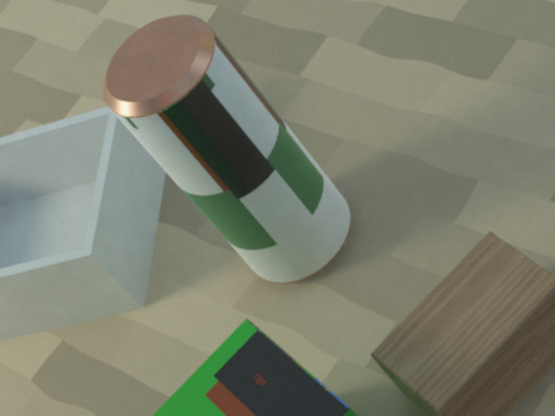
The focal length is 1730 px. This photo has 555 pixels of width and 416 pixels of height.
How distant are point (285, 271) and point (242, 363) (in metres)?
0.102

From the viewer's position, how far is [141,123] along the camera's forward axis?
702mm

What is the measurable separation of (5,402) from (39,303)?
1.99 inches

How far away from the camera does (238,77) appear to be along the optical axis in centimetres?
71.5

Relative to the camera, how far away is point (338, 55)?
0.862 meters

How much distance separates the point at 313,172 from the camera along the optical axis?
76.1cm

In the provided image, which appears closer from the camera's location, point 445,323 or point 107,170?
point 445,323

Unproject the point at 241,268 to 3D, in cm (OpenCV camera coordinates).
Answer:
(-1.7, 2.8, 80.8)

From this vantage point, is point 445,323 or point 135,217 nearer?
point 445,323

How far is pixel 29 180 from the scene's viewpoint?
89.6 cm

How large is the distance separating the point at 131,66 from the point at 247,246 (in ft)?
0.336

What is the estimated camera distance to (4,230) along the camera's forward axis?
2.964 feet

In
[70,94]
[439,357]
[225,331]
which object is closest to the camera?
[439,357]

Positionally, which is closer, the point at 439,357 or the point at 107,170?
the point at 439,357

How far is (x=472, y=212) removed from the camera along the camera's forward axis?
2.491 feet

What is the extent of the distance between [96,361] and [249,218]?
0.123m

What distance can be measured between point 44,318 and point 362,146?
17.5cm

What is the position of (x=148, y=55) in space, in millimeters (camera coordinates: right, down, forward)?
(-53, -63, 711)

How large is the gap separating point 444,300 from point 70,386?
211 millimetres

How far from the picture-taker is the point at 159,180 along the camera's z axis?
865 mm

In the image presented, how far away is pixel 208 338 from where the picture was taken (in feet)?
2.599

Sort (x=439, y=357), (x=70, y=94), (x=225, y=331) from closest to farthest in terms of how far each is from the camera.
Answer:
1. (x=439, y=357)
2. (x=225, y=331)
3. (x=70, y=94)

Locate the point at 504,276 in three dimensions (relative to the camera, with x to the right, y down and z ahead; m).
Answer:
(0.089, 0.027, 0.684)
